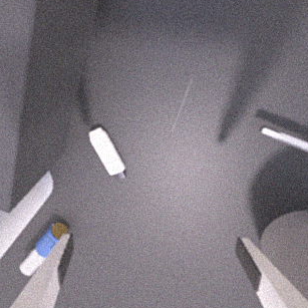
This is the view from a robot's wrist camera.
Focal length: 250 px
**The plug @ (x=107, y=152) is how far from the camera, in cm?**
It's about 17.7 centimetres away.

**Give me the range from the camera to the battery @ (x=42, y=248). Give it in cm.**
It's roughly 21.1 centimetres from the lens.

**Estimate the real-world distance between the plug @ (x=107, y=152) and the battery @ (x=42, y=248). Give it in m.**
They're about 0.111 metres apart.

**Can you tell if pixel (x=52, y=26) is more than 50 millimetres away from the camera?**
Yep.

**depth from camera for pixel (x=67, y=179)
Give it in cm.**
It's roughly 19.9 centimetres from the lens.

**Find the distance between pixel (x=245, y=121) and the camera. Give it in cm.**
Roughly 16.6 centimetres.

